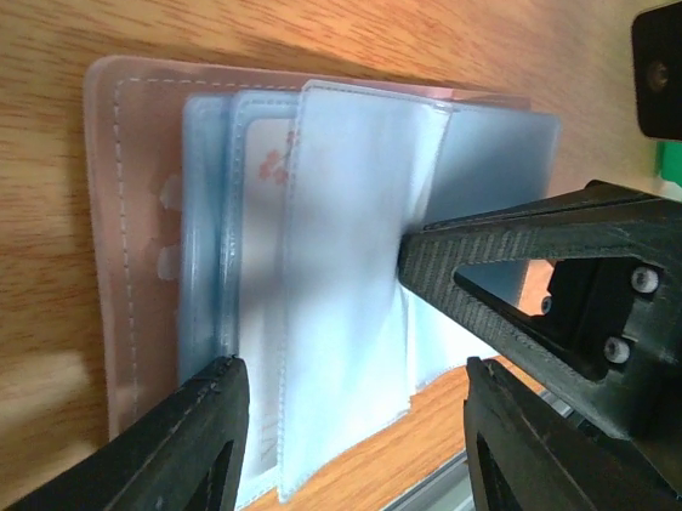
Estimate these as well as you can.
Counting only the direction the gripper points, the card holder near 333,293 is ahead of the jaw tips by 2.2cm.
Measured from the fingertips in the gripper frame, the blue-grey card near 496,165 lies 4.3cm right, 2.2cm up and 7.0cm forward.
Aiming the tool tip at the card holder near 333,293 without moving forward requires 0.6cm left and 0.7cm up.
